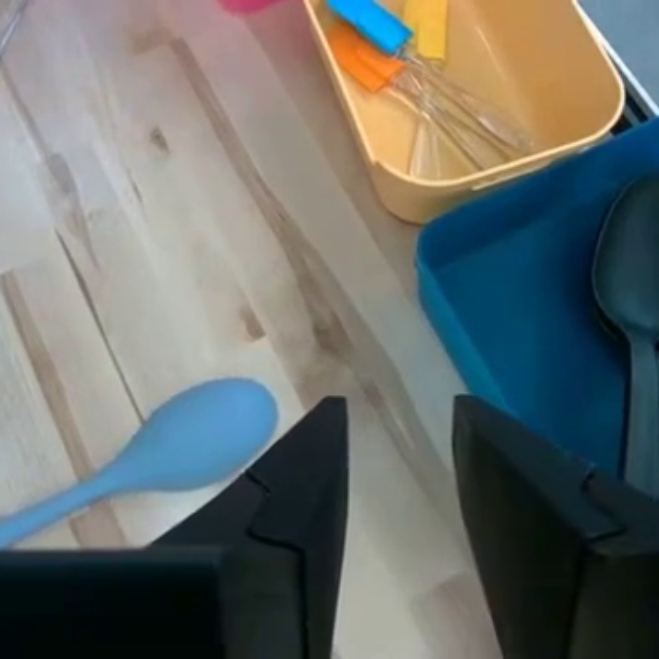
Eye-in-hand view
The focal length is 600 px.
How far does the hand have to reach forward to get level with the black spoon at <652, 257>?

236 millimeters or so.

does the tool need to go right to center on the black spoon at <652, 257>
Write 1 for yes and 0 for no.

1

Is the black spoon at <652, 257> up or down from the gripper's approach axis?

Go down.

